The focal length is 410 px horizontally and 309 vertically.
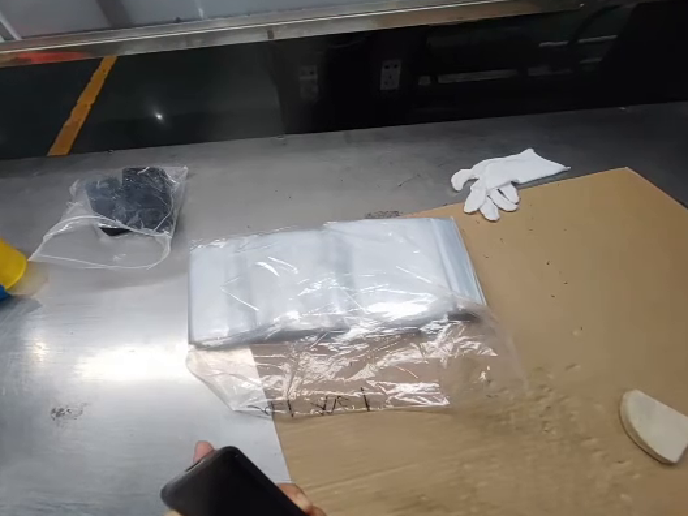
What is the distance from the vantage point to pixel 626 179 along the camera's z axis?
579 mm

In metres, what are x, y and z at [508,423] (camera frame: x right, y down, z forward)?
(0.143, 0.194, 0.358)

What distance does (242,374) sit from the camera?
1.258 feet

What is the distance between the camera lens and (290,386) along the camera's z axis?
0.373m

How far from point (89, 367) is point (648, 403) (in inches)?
20.71

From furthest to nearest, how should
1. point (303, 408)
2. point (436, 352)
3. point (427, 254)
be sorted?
point (427, 254)
point (436, 352)
point (303, 408)

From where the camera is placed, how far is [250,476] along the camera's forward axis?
20.9cm

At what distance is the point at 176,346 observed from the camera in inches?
16.10

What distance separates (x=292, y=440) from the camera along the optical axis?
1.120ft

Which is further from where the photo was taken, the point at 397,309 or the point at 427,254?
the point at 427,254

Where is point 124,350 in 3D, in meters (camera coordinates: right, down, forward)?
(-0.236, 0.131, 0.408)

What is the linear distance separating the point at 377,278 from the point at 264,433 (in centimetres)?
22.4

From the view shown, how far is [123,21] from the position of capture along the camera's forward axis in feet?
1.641

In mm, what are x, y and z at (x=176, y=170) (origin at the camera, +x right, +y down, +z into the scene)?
(-243, -164, 600)

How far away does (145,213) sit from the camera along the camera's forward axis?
47.4 cm

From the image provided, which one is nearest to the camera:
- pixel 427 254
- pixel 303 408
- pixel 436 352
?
pixel 303 408

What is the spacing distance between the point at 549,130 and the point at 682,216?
232mm

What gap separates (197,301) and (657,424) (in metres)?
0.442

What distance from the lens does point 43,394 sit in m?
0.371

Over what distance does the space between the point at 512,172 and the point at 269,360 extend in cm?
43.6

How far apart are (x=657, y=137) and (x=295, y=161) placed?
0.490 metres
